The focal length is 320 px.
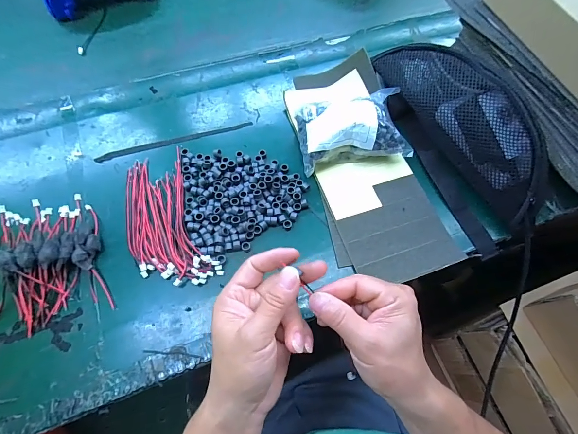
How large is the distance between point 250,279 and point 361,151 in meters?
0.217

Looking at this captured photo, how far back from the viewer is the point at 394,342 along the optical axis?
0.789 feet

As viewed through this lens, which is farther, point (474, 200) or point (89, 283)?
point (474, 200)

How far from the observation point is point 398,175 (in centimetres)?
40.3

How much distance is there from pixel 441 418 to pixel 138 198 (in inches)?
14.68

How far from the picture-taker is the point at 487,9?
407 millimetres

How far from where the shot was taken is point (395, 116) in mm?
434

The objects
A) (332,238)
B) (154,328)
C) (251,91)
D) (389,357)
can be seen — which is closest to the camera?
(389,357)

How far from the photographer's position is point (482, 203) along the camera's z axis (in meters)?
0.382

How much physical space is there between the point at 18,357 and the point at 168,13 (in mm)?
527

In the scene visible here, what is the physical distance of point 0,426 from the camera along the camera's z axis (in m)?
0.297

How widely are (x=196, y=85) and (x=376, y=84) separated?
0.257 m

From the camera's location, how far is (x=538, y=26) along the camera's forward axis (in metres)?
0.362

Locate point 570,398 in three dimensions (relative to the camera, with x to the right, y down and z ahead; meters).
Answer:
(0.429, 0.276, 0.476)

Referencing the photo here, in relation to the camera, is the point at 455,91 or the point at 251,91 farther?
the point at 251,91

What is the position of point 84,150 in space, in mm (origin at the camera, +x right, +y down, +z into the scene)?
(-257, -84, 418)

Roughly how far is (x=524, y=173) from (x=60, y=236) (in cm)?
50.7

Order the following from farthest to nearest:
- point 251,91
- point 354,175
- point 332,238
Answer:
point 251,91 > point 354,175 > point 332,238

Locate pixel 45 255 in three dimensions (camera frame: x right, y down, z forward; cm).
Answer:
(-24.1, 3.8, 33.5)

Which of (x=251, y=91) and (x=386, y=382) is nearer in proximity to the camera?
(x=386, y=382)

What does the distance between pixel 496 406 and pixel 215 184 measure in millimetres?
612

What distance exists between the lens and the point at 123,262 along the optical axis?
0.358 metres

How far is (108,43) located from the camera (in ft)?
1.657
